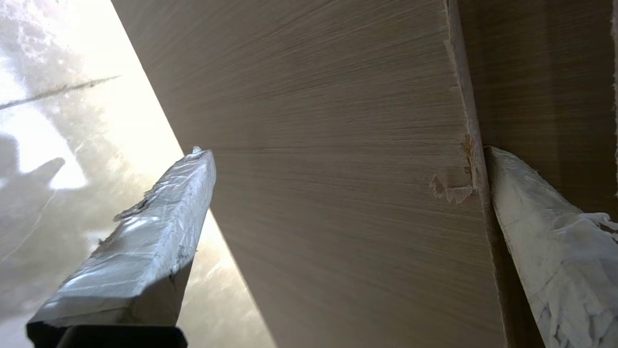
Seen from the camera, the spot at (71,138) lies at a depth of 37 cm.
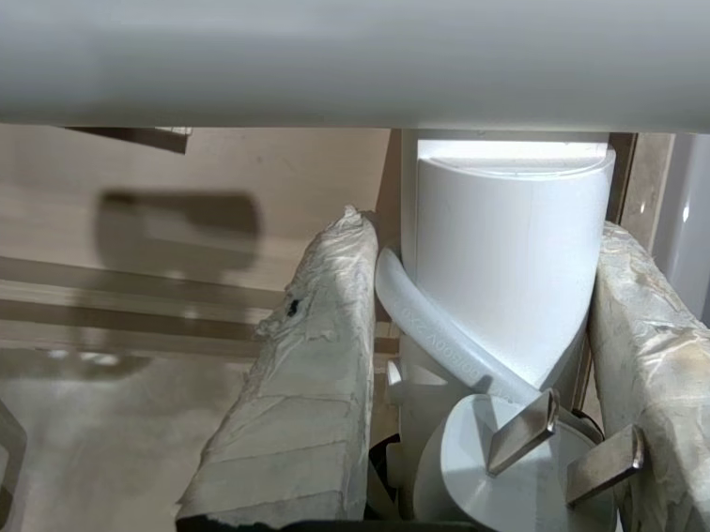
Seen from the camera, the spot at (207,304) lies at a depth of 68 cm.
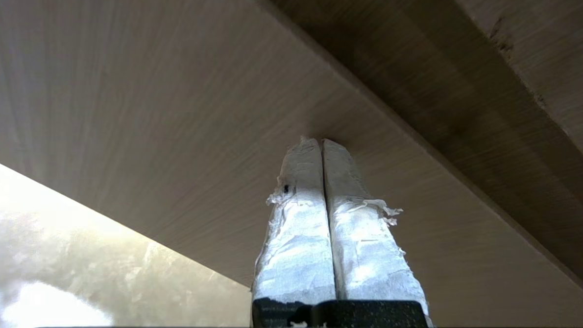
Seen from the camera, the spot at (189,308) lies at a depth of 43 cm.
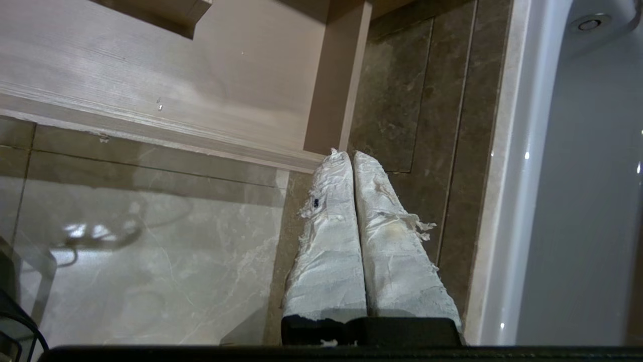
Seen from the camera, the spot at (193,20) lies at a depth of 48 cm.
